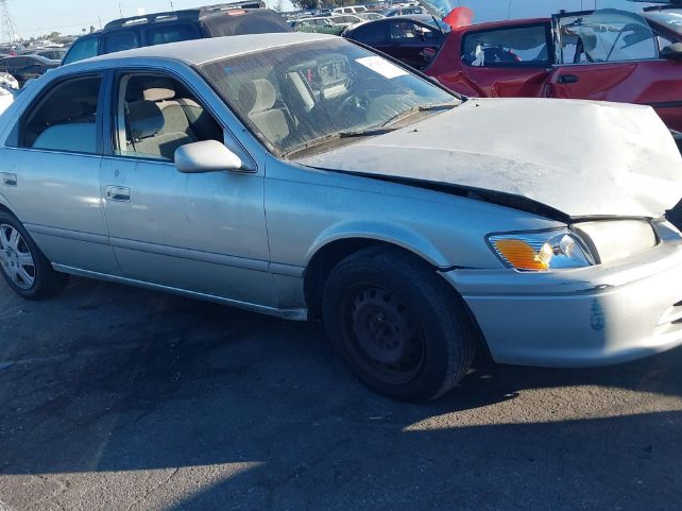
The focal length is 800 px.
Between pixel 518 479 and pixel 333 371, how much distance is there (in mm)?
1311

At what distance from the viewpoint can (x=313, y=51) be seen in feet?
15.6

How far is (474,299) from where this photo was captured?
3255mm

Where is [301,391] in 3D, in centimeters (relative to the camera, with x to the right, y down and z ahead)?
(-20, 67, 394)

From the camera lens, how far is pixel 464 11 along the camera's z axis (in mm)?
11383

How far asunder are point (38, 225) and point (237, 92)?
1837 millimetres

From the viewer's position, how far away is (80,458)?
140 inches

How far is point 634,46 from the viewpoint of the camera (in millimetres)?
7455

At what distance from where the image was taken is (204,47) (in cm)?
464

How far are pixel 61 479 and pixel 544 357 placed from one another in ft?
6.90

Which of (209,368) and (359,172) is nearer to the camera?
(359,172)

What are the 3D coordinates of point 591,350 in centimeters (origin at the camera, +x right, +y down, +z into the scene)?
(98, 37, 316)

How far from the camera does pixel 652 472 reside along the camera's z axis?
9.81ft

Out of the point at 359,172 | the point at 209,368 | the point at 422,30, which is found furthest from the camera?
the point at 422,30

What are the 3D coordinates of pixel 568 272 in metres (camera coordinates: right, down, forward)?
(0.88, 0.07, 3.10)

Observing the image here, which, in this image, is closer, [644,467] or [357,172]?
[644,467]

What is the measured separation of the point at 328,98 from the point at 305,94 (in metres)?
0.14

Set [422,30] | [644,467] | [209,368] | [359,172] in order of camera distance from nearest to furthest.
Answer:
[644,467] → [359,172] → [209,368] → [422,30]

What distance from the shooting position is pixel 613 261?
3.19 meters

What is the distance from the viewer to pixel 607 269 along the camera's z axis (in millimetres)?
3118

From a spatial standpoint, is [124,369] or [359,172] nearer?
[359,172]

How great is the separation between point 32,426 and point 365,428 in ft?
5.48

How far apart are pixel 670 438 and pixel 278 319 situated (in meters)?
2.43
